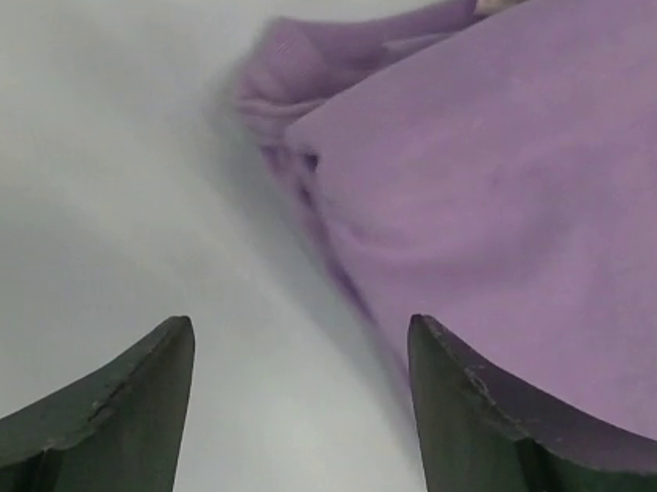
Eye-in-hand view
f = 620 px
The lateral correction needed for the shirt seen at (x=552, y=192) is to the right.
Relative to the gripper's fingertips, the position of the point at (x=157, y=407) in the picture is lower.
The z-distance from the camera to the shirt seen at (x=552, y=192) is 22.3 centimeters.
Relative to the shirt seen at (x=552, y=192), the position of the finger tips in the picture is lower.
